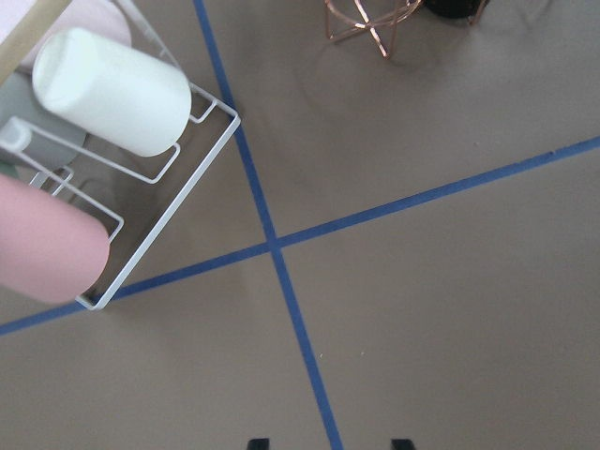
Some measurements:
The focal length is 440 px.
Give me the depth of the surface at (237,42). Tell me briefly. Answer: The surface at (237,42) is at a depth of 441mm.
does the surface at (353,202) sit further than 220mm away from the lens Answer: Yes.
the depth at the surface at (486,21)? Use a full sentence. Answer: By my estimate, the surface at (486,21) is 423mm from the camera.
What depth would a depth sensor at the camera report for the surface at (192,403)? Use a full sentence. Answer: By my estimate, the surface at (192,403) is 382mm from the camera.
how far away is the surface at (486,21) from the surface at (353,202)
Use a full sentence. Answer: Between the surface at (353,202) and the surface at (486,21), the distance is 222mm.
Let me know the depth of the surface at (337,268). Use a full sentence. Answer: In this image, the depth of the surface at (337,268) is roughly 392mm.
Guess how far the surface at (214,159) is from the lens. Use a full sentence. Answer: Looking through the camera, the surface at (214,159) is about 420mm away.
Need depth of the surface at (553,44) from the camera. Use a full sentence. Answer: Seen from the camera, the surface at (553,44) lies at a depth of 413mm.
